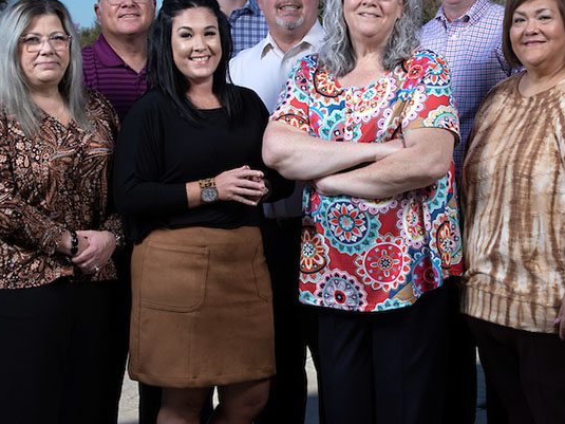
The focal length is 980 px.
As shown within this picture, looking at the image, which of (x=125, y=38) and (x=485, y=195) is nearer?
(x=485, y=195)

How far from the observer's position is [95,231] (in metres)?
3.83

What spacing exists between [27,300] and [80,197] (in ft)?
1.41

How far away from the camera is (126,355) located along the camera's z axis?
420cm

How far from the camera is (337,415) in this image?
146 inches

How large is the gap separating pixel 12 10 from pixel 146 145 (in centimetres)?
70

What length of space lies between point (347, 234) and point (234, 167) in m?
0.56

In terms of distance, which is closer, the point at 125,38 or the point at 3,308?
the point at 3,308

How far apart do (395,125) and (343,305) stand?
0.69 meters

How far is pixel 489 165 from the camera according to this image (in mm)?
3517

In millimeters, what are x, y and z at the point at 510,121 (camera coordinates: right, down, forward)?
(835, -332, 3536)

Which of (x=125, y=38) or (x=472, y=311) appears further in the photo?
(x=125, y=38)

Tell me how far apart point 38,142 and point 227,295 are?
91 centimetres

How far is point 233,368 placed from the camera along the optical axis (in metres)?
3.82

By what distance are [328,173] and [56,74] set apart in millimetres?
1093

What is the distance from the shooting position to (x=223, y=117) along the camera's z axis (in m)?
3.86

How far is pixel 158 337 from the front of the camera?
3756 millimetres

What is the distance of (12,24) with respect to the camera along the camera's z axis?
144 inches

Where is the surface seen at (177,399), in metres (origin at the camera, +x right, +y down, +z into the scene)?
(-0.41, 0.73, 3.88)

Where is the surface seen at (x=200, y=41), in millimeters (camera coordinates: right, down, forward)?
(-322, -666, 3826)

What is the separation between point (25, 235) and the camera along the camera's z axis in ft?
11.7
